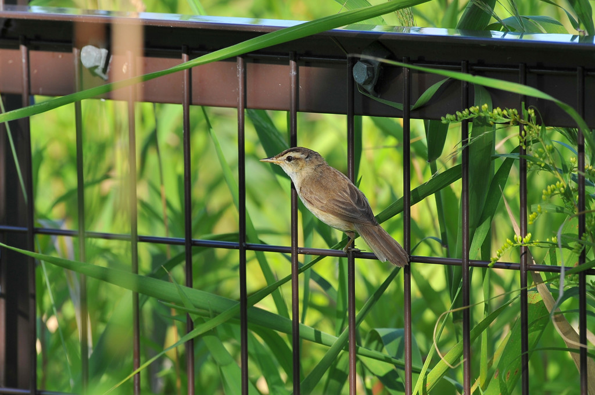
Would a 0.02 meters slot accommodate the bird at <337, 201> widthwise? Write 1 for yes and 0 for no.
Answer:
0
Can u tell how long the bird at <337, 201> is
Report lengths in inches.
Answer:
5.0
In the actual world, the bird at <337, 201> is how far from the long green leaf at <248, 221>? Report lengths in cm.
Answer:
7.1
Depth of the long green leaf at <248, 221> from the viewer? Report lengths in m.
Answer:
0.779
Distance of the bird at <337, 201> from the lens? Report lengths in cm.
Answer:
76.4
